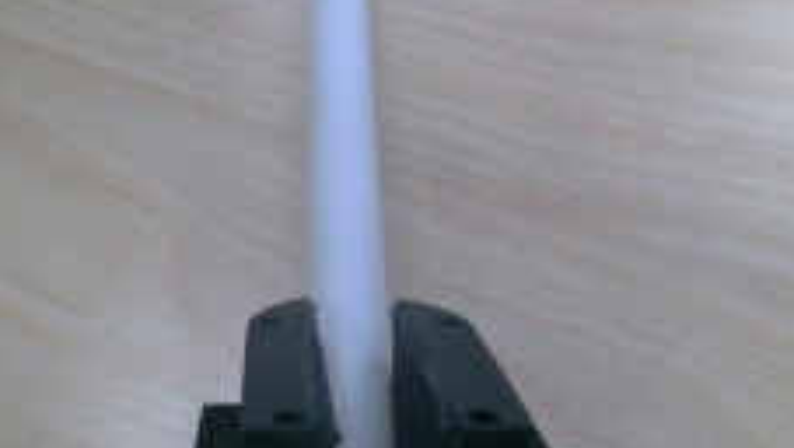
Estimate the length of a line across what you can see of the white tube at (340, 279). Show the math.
True span ≈ 1.2 cm
Edge pixels: (311, 282), (384, 277)
Apparent span = √((384 - 311)² + (282 - 277)²) = 73 px
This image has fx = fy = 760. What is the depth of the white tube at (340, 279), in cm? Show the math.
Depth = focal length × true span / apparent span = 760 × 1.2 / 73 = 12.5 cm
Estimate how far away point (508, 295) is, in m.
0.143
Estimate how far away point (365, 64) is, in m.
0.164
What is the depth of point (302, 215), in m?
0.159
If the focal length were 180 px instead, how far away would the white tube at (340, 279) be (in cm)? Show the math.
Depth = focal length × true span / apparent span = 180 × 1.2 / 73 = 3.0 cm
